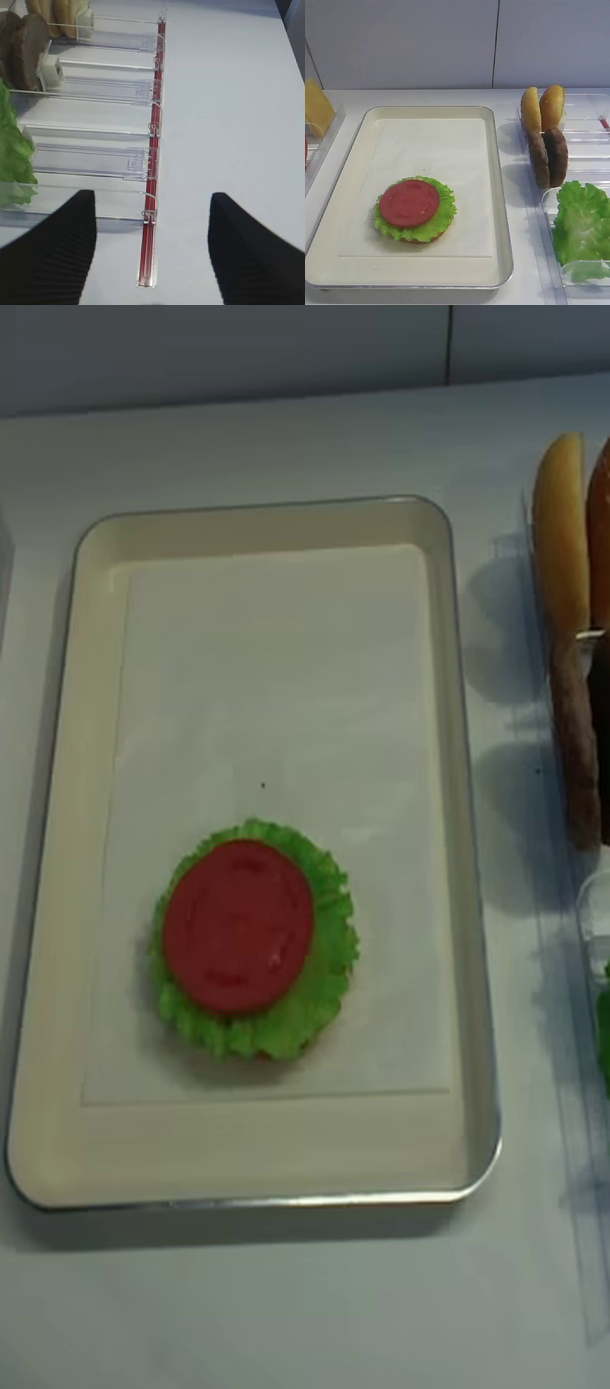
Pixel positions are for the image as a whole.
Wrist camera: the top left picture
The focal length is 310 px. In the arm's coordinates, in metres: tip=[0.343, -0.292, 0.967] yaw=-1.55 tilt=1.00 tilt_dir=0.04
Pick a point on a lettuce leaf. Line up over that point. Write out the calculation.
Lettuce leaf: pixel (11, 149)
Spot straight below the gripper: (158, 291)
Gap right in the picture ≈ -0.119 m
Gap up in the picture ≈ 0.091 m
Picture right, in the arm's axes = (cos(yaw), sin(yaw)) = (cos(-1.55), sin(-1.55)) = (0.021, -1.000)
Picture up, in the arm's axes = (-sin(yaw), cos(yaw)) = (1.000, 0.021)
Move = gap right × picture right + gap up × picture up = -0.119 × (0.021, -1.000) + 0.091 × (1.000, 0.021) = (0.089, 0.121) m
Goal = tip + move = (0.343, -0.292) + (0.089, 0.121) = (0.432, -0.171) m
Distance to move = √(0.089² + 0.121²) = 0.150 m
Lined up before moving (within 0.02 m)? 0.150 ≥ 0.02, so no
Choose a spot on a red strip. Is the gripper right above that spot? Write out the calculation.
Red strip: pixel (153, 159)
Spot straight below the gripper: (158, 291)
Gap right in the picture ≈ -0.004 m
Gap up in the picture ≈ 0.132 m
Picture right, in the arm's axes = (cos(yaw), sin(yaw)) = (cos(-1.55), sin(-1.55)) = (0.021, -1.000)
Picture up, in the arm's axes = (-sin(yaw), cos(yaw)) = (1.000, 0.021)
Move = gap right × picture right + gap up × picture up = -0.004 × (0.021, -1.000) + 0.132 × (1.000, 0.021) = (0.132, 0.007) m
Goal = tip + move = (0.343, -0.292) + (0.132, 0.007) = (0.475, -0.285) m
Distance to move = √(0.132² + 0.007²) = 0.132 m
Lined up (within 0.02 m)? 0.132 ≥ 0.02, so no
